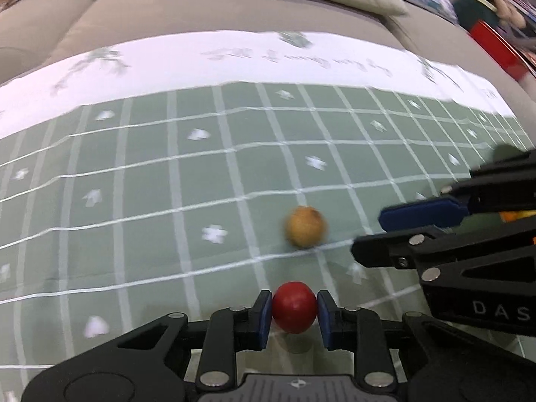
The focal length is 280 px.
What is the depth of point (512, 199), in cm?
10.9
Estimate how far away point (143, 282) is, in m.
0.159
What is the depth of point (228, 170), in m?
0.211
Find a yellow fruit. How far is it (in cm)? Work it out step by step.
Position in the image: (306, 225)
Edges: (290, 214), (321, 241)
Size in the image = sqrt((321 - 290)^2 + (241 - 214)^2) = 41 px
Real size ≈ 2.7 cm
Distance from the camera = focal length * real size / size in the image = 280 * 2.7 / 41 = 18.4 cm
